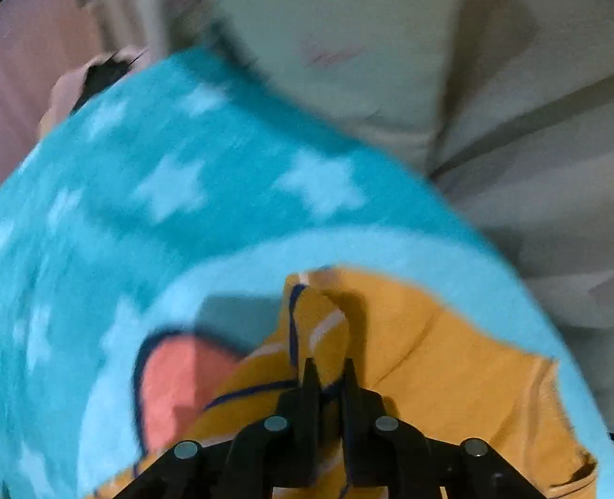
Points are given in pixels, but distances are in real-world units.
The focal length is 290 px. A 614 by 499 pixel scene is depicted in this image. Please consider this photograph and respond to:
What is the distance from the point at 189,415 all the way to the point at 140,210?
0.137 m

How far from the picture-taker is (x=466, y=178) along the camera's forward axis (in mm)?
229

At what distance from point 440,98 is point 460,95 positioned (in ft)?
0.114

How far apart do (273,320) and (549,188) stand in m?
0.213

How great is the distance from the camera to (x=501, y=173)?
0.194 meters

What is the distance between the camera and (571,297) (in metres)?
0.175

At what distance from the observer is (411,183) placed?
196mm

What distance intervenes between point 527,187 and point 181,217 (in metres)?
0.250

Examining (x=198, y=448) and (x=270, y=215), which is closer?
(x=198, y=448)

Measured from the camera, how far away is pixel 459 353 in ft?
0.424

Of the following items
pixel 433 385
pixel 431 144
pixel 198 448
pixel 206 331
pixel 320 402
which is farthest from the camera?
pixel 431 144

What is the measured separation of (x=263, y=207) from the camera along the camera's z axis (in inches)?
7.15

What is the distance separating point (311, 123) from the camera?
217 mm

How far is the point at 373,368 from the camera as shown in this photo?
12.5 centimetres

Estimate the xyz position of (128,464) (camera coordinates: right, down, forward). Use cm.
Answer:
(-10.8, 11.8, 11.0)

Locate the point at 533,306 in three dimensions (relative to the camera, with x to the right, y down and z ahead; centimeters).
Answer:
(16.2, 3.5, 15.9)

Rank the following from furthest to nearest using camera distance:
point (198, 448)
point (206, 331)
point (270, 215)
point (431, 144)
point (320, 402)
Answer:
point (431, 144), point (270, 215), point (206, 331), point (320, 402), point (198, 448)

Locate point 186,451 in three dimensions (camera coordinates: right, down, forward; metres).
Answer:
(-0.034, 0.052, 0.060)

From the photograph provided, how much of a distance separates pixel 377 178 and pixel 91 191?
224 mm

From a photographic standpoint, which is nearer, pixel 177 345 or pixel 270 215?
pixel 177 345

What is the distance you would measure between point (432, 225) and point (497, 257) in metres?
0.055

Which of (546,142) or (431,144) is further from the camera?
(431,144)

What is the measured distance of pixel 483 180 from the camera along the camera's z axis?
0.213 metres
